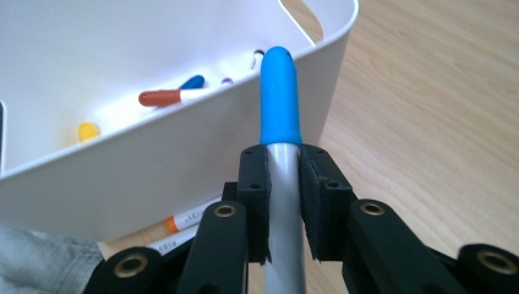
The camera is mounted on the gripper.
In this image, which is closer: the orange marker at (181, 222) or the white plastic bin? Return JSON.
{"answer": "white plastic bin"}
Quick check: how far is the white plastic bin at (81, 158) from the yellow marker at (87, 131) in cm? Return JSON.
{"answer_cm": 18.7}
